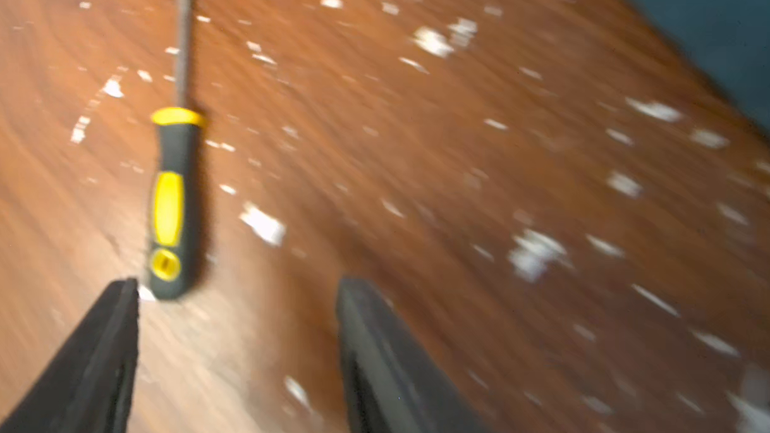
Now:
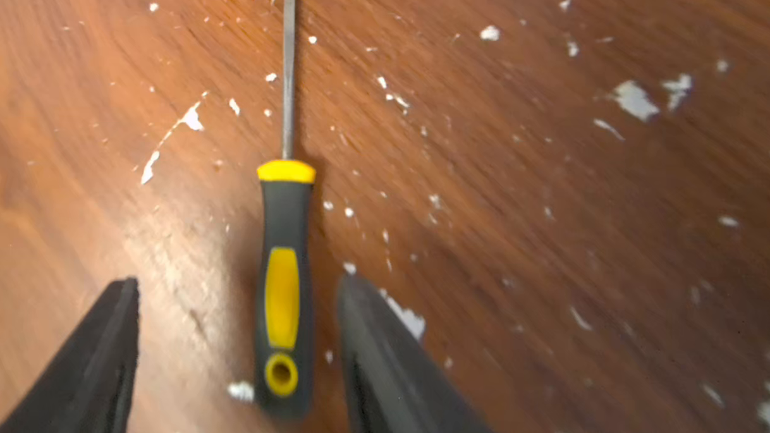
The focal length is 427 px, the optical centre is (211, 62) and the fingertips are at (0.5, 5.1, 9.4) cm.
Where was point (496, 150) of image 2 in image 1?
[335, 89]
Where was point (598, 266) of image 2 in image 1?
[405, 167]
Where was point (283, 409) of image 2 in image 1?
[165, 288]
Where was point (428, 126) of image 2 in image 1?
[285, 76]
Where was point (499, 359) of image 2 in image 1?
[334, 245]
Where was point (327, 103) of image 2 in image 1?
[213, 66]
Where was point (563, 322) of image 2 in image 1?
[381, 212]
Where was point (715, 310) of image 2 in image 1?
[482, 188]
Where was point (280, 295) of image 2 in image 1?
[166, 206]
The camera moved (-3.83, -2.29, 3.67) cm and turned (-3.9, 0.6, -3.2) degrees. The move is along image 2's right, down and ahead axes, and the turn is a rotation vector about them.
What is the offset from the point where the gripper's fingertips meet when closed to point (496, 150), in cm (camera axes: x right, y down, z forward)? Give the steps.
Same point in image 1: (335, 89)
Lens distortion: small
Without the rotation = (335, 89) rotated by (3.9, -0.6, 3.2) degrees = (329, 67)
Disparity in x = 329 - 496 = -167 px
Pixels from centre = 329 - 211 = 118 px
Depth = (focal length · move right - pixels from centre · move ahead) / disparity = (427 · (-3.83) - 118 · 3.67) / (-167) = (-1635.41 - 433.06) / (-167) = -2068.47 / (-167) = 12.4 cm
Right of the camera ≈ 8.3 cm
Down from the camera ≈ 2.4 cm
From the fingertips = (right, down, depth) - fingertips = (8.3, 2.4, 12.4) - (0.5, 5.1, 9.4) = (7.8, -2.7, 3.0) cm
Would the fingertips close on that exact spot? no
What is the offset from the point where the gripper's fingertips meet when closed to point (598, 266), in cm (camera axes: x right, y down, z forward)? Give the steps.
Same point in image 1: (405, 167)
Lens distortion: small
Without the rotation = (405, 167) rotated by (3.9, -0.6, 3.2) degrees = (392, 147)
Disparity in x = 392 - 598 = -206 px
Pixels from centre = 392 - 211 = 181 px
Depth = (focal length · move right - pixels from centre · move ahead) / disparity = (427 · (-3.83) - 181 · 3.67) / (-206) = (-1635.41 - 664.27) / (-206) = -2299.68 / (-206) = 11.2 cm
Right of the camera ≈ 10.2 cm
Down from the camera ≈ 5.0 cm
From the fingertips = (right, down, depth) - fingertips = (10.2, 5.0, 11.2) - (0.5, 5.1, 9.4) = (9.7, -0.1, 1.8) cm
Would the fingertips close on that exact spot? no
